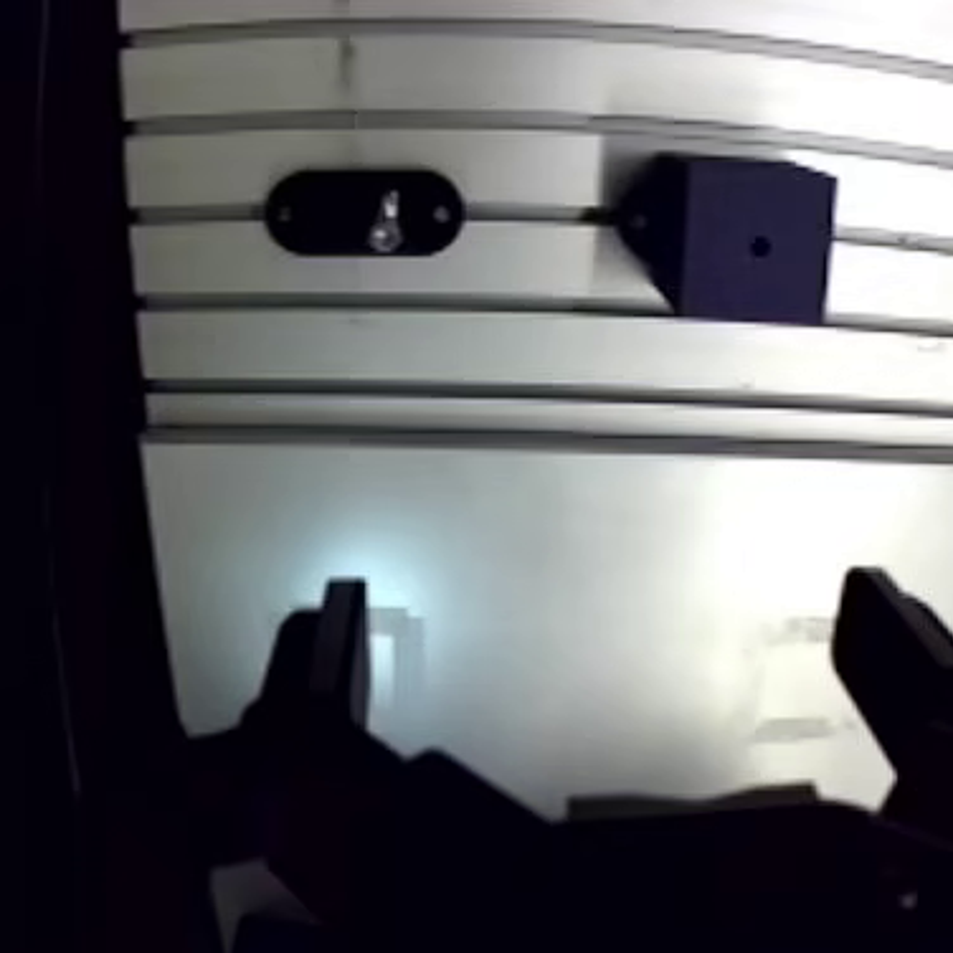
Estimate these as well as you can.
In the comparison between the slotted aluminium table at (x=634, y=533) and the dark blue block at (x=738, y=236), the closer to the camera is the dark blue block.
Physically, the black oval holder at (x=315, y=214) is about 10.5 cm in length.
Measured from the camera, the black oval holder at (x=315, y=214) is 48.9 cm away.
